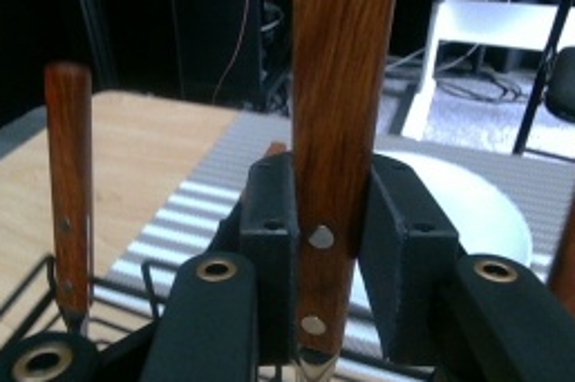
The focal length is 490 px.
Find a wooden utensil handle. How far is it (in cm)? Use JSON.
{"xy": [68, 77], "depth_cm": 17.4}
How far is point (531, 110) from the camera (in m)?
1.091
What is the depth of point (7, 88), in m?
1.384
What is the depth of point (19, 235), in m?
0.415
